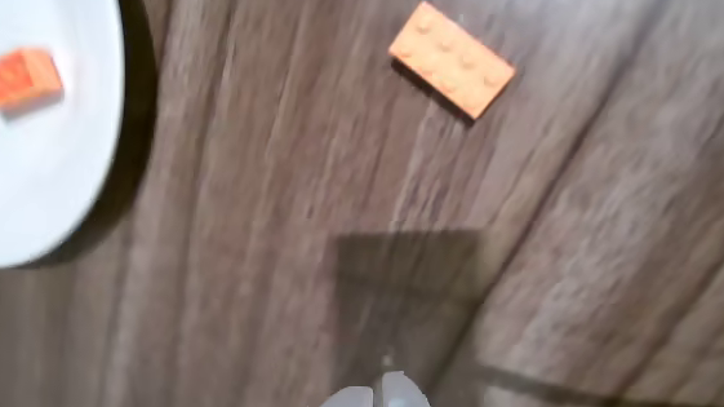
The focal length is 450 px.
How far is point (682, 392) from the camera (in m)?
0.15
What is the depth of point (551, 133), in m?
0.14
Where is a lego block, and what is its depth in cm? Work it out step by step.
Location: (432, 45)
Endpoints: (404, 26), (496, 95)
Apparent size = √((496 − 404)² + (95 − 26)²) = 115 px
Physical size ≈ 3.3 cm
Depth = focal length × physical size / apparent size = 450 × 3.3 / 115 = 12.9 cm
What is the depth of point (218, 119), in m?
0.18
